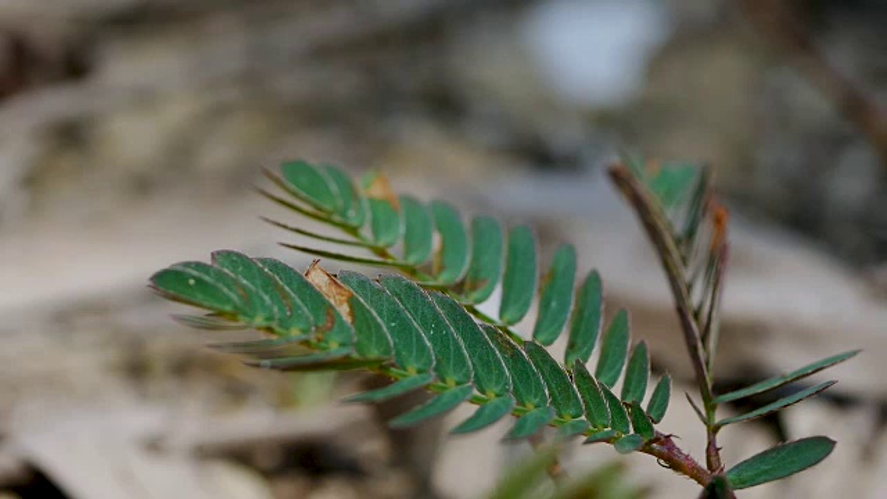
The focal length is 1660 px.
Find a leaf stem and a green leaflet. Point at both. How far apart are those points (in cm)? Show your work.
Leaf stem: pixel (682, 294), depth: about 12.1 cm
Green leaflet: pixel (785, 377), depth: about 10.7 cm
Difference across the image: about 0.7 cm
Depth difference = 12.1 - 10.7 = 1.4 cm
Straight-line distance = sqrt(difference across the image^2 + depth difference^2) = sqrt(0.7^2 + 1.4^2) = 1.6 cm
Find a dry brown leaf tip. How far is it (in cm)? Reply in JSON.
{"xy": [330, 289], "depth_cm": 10.1}
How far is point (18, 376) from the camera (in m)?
0.171
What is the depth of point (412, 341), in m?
0.101
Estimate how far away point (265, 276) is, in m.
0.099
